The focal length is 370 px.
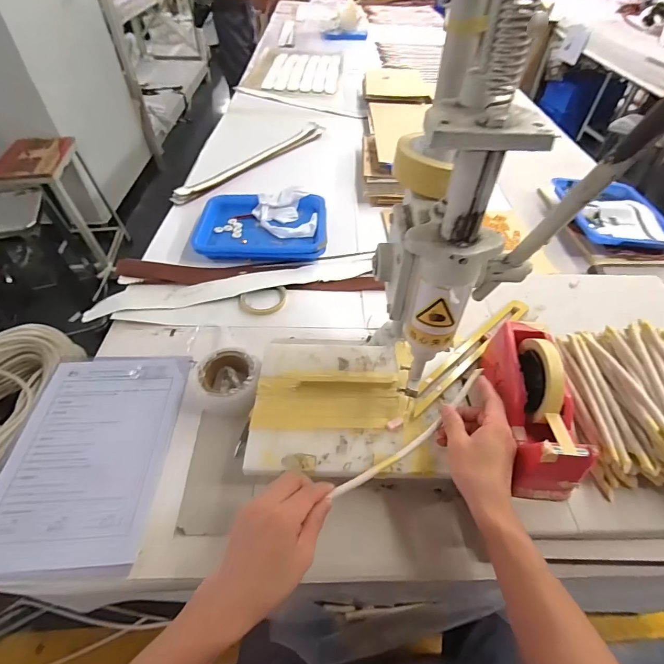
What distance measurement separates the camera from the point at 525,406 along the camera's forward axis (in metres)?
0.447

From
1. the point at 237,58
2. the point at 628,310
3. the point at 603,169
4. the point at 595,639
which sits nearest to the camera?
the point at 603,169

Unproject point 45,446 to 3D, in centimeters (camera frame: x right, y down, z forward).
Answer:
(-39.6, 15.6, 53.2)

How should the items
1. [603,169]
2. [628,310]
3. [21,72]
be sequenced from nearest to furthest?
1. [603,169]
2. [628,310]
3. [21,72]

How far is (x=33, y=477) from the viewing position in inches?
19.83

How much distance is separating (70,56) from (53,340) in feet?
4.668

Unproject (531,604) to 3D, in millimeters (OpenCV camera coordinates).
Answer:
(188, 256, 357)

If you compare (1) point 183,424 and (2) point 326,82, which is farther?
(2) point 326,82

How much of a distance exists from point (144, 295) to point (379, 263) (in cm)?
52.0

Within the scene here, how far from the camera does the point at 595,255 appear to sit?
32.20 inches

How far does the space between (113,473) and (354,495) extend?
323mm

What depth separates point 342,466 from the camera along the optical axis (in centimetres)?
46.6

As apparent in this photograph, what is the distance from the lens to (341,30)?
6.161ft

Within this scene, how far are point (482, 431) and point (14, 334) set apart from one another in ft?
3.140

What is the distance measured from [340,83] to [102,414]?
1558 millimetres

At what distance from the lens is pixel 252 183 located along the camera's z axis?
99.7 cm

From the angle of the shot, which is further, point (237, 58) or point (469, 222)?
point (237, 58)

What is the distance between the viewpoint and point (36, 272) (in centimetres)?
161.0

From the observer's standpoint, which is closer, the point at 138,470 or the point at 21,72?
the point at 138,470

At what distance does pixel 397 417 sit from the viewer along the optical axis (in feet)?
1.662

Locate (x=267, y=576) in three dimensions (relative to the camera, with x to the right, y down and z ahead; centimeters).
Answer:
(-5.7, 21.4, 33.7)

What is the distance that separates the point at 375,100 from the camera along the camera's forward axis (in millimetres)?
1310

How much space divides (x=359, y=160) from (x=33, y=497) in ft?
3.339
